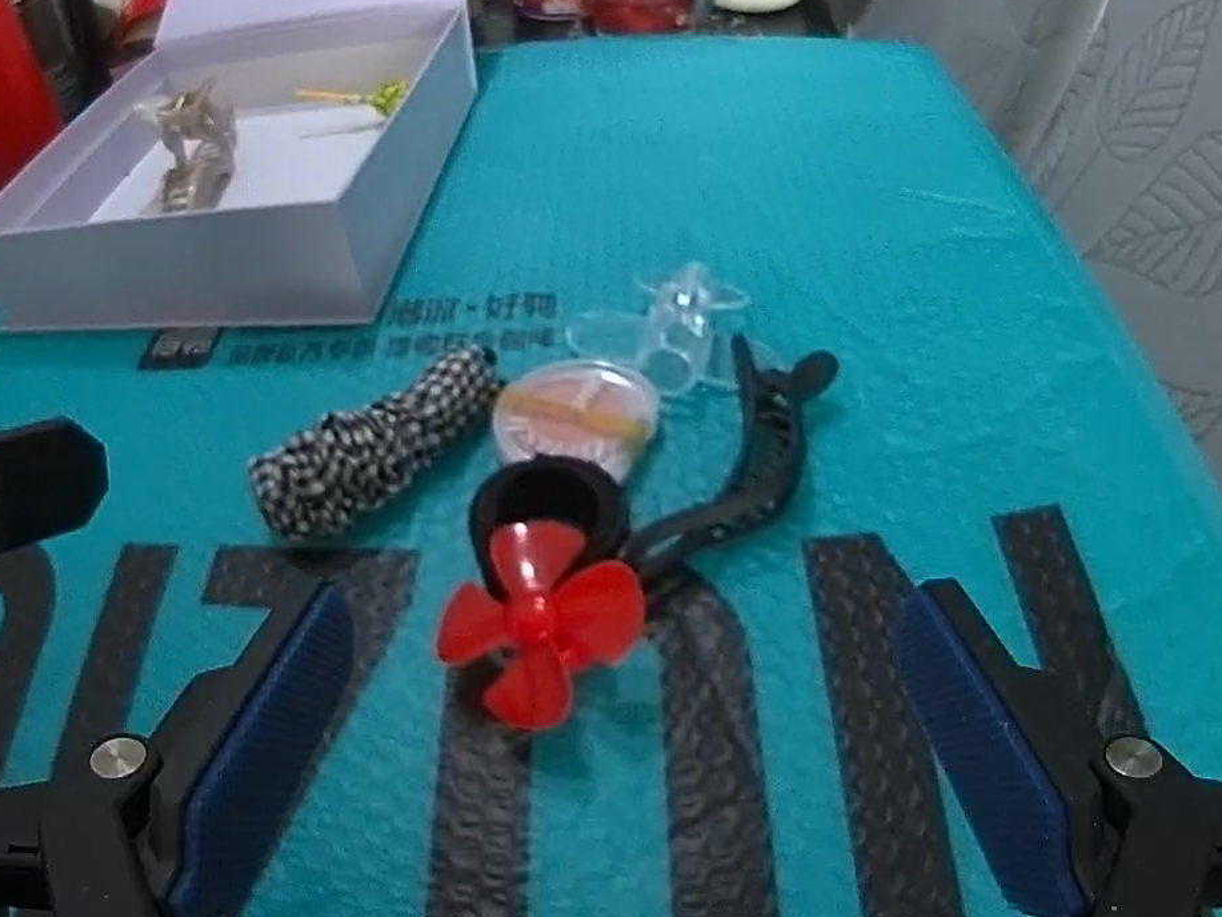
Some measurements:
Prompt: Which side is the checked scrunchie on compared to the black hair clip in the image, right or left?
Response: left

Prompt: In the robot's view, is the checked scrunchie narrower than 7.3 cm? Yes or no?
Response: yes

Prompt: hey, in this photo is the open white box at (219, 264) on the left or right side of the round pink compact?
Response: left

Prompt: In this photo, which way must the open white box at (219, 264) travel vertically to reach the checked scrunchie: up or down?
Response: down

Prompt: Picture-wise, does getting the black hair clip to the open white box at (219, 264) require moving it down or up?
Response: up

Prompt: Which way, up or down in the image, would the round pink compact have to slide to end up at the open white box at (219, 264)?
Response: up

